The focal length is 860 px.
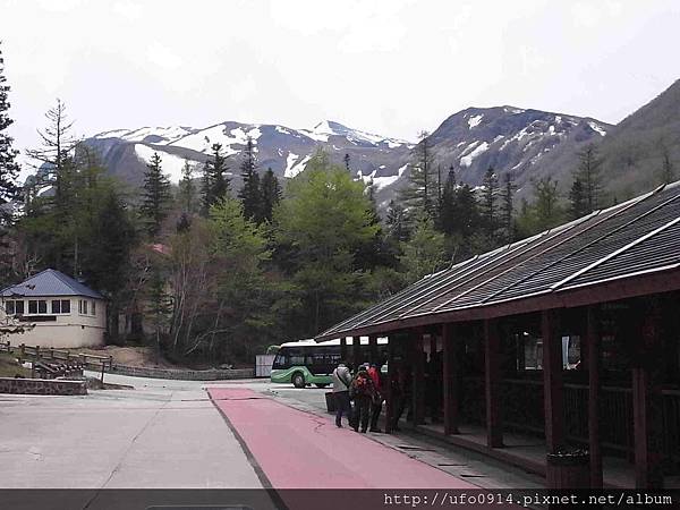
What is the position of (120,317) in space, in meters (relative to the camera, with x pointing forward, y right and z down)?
(73.88, -18.83, 5.40)

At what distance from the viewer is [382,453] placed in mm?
15703

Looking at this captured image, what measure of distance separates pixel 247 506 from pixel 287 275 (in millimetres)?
64087

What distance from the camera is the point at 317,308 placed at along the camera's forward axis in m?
69.3

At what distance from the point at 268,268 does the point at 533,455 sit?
60724 millimetres

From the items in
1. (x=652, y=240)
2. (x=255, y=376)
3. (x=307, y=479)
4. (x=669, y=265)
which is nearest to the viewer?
(x=669, y=265)

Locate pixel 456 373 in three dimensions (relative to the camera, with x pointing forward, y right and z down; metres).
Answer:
(20.53, 2.77, 2.83)

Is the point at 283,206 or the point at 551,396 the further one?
the point at 283,206

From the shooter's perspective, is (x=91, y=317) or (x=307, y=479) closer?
(x=307, y=479)

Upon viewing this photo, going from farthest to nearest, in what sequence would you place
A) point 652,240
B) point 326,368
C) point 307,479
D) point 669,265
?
point 326,368 → point 307,479 → point 652,240 → point 669,265

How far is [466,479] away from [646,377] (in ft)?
12.3

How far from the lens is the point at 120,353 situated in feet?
202

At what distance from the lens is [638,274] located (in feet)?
25.4

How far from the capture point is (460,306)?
43.3ft

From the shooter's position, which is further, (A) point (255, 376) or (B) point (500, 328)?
(A) point (255, 376)

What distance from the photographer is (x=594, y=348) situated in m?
10.7

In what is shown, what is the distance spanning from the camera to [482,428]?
1864 centimetres

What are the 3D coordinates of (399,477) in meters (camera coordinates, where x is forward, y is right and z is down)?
(12.53, 0.87, 3.24)

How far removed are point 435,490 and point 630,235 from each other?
13.9 ft

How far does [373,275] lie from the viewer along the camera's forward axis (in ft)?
226

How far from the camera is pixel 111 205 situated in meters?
69.4

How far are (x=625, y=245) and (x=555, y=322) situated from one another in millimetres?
1611

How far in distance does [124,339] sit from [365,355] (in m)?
35.2
